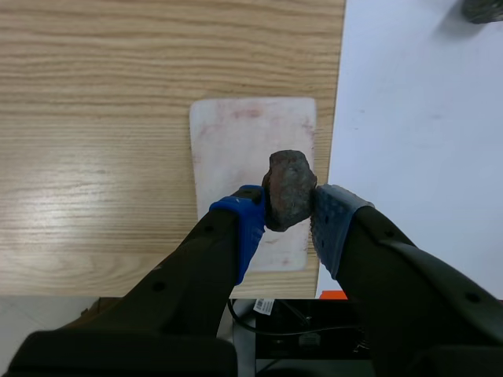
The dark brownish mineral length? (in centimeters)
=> 3.2 cm
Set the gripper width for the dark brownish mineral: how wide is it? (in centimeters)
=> 2.1 cm
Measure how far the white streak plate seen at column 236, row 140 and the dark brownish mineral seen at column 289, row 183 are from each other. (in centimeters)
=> 4.1 cm
